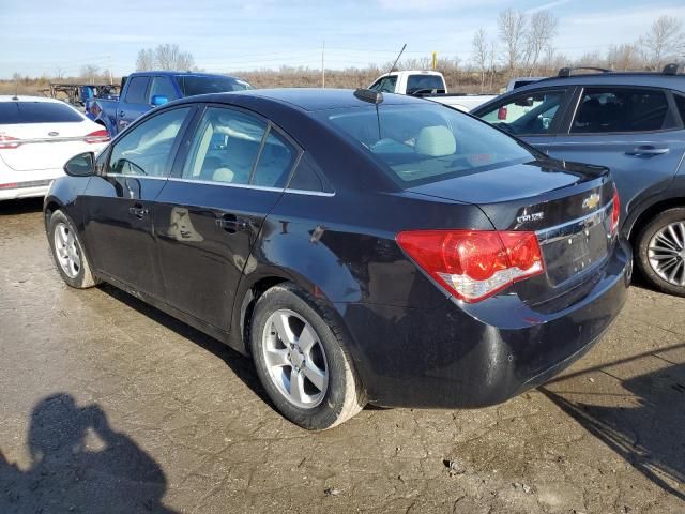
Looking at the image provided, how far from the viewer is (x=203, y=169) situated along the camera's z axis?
3404 millimetres

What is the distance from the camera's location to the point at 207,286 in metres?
3.30

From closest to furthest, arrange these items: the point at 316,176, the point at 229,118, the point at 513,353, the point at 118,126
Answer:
1. the point at 513,353
2. the point at 316,176
3. the point at 229,118
4. the point at 118,126

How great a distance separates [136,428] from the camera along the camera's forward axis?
297 cm

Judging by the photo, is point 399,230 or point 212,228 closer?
point 399,230

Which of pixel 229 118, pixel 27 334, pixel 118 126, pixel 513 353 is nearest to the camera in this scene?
pixel 513 353

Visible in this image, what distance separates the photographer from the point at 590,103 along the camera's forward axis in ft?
16.2

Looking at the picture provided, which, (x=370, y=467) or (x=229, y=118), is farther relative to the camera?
(x=229, y=118)

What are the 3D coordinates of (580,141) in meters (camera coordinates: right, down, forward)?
(1.98, -0.96, 4.86)

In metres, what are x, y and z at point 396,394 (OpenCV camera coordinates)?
(0.23, 0.59, 2.52)

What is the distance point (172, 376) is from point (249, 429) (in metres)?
0.81

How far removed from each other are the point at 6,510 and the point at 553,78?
5.14 meters

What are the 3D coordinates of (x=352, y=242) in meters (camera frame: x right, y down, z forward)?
(0.04, -0.06, 2.49)

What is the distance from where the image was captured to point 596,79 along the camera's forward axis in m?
4.98

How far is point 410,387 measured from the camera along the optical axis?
2.46 m

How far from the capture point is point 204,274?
329 centimetres

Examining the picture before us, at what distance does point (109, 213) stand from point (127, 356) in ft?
3.33

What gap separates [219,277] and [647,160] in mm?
3387

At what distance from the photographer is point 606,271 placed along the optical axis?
2.88 meters

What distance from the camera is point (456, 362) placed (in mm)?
2316

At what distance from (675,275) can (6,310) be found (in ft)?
17.2

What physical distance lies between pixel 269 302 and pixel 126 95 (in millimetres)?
9534

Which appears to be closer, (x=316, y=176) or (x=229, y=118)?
(x=316, y=176)
